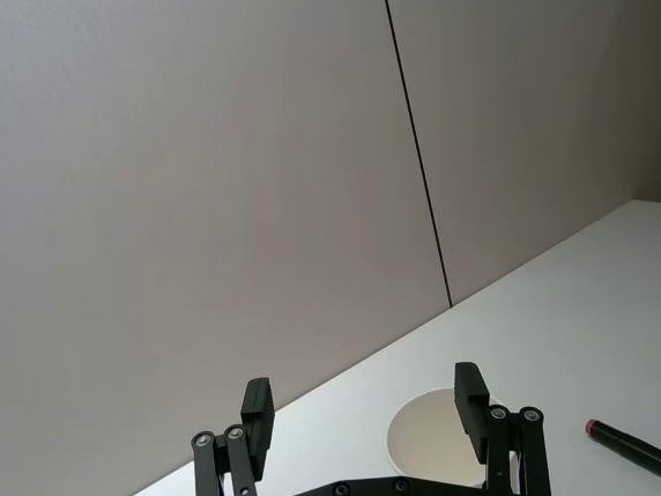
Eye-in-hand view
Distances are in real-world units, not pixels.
[INFO] Euclidean distance the spot at pixel (653, 400) to the spot at pixel (253, 444): 0.44 metres.
[INFO] the spot at pixel (253, 444) distance to camera: 0.16 metres.
[INFO] camera range to the spot at pixel (549, 437): 0.42 metres.
